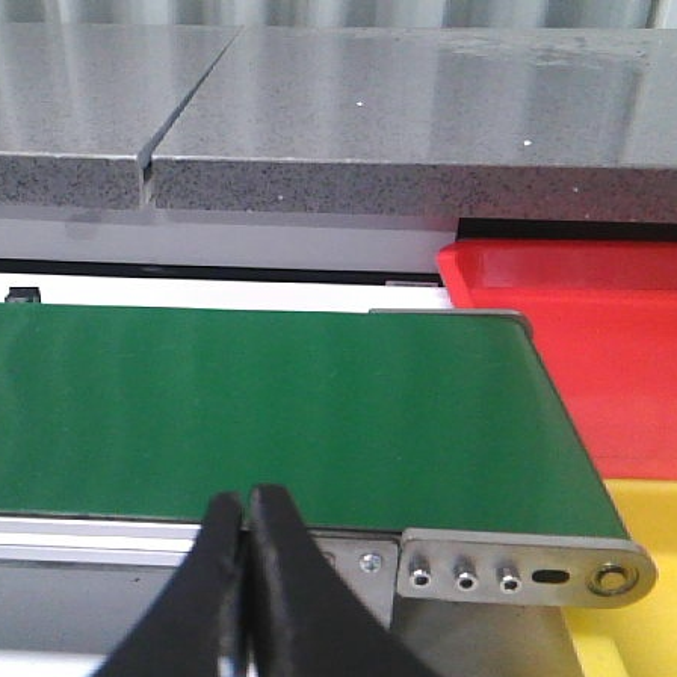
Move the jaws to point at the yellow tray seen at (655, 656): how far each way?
Right by 6.0 inches, down by 5.4 inches
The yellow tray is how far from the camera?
11.1 inches
